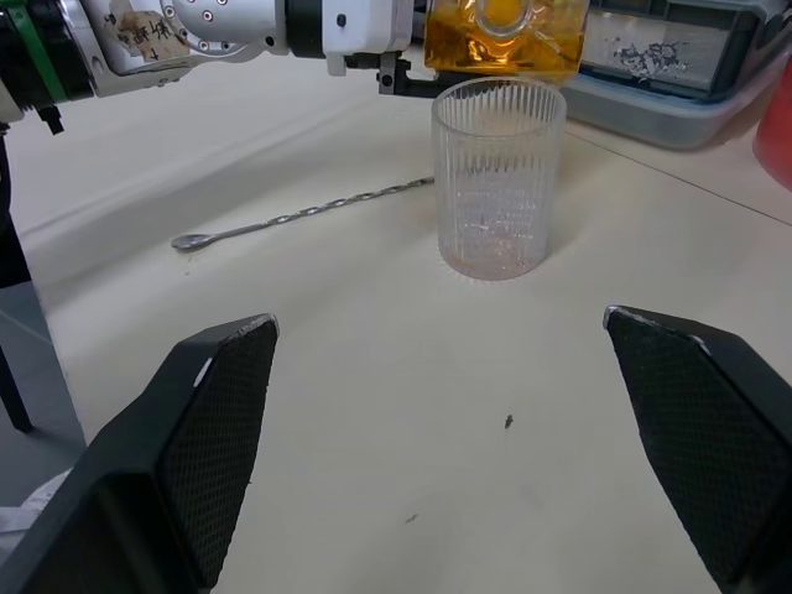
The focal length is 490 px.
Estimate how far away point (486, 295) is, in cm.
27.8
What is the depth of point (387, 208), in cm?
33.9
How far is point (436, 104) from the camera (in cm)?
24.5
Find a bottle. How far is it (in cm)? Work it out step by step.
Pixel: (506, 35)
Edge pixels: (425, 40), (583, 40)
Size in the image = 583 − 425 = 158 px
Actual size ≈ 8.5 cm
Depth = focal length × actual size ÷ size in the image = 490 × 8.5 ÷ 158 = 26.4 cm
